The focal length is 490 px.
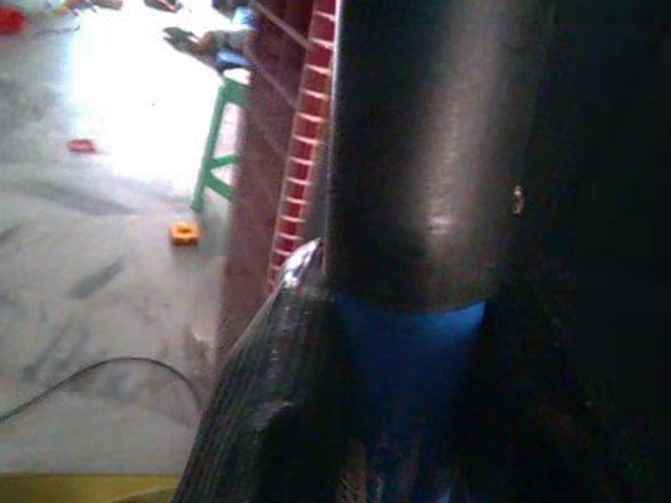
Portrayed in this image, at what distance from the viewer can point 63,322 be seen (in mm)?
1064

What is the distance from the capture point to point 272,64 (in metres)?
0.444

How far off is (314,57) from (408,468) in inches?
13.74

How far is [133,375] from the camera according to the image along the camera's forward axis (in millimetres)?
998

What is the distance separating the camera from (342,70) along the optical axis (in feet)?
0.196

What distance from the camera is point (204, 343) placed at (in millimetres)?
986

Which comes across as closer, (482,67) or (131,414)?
(482,67)

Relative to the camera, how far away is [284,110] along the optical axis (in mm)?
433

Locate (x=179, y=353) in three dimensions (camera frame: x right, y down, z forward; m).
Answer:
(-0.331, 0.215, 1.058)

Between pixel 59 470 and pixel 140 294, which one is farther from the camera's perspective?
pixel 140 294

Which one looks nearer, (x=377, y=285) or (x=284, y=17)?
(x=377, y=285)

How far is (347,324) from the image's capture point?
0.066m

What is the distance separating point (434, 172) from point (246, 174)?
503 millimetres

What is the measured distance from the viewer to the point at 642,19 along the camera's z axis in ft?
1.144

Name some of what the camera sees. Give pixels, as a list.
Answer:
- cable (80, 373)

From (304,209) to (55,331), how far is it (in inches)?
33.16

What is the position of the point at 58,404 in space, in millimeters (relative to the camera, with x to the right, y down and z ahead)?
(-507, 279, 921)
